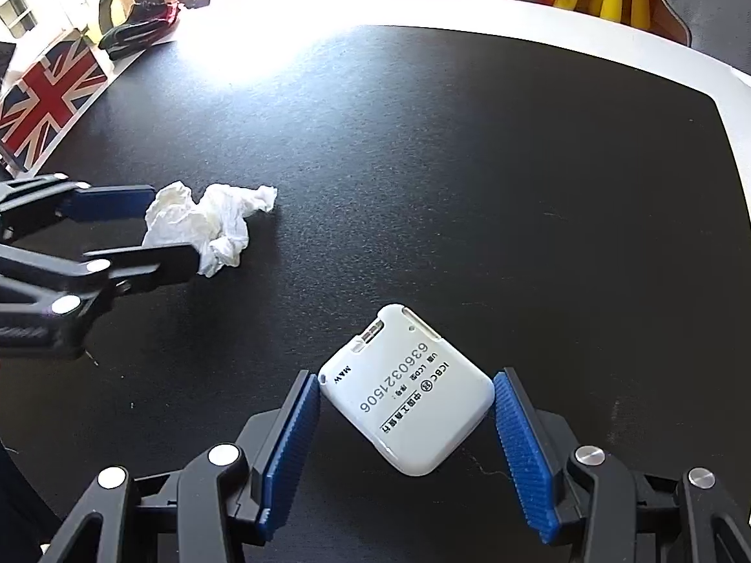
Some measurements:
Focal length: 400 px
i need to know: does the white tissue go farther from the camera or closer to the camera when it's moved to the white square plastic case at (405, 388)?
Answer: Closer.
Up or down: where is the white square plastic case at (405, 388) in the image relative to the white tissue?
Answer: Down.
Is the width of the white square plastic case at (405, 388) over 2 cm?
Answer: Yes.
Which way across the photo must the white square plastic case at (405, 388) be dragged so that it reaches the white tissue? Answer right or left.
Answer: Left.
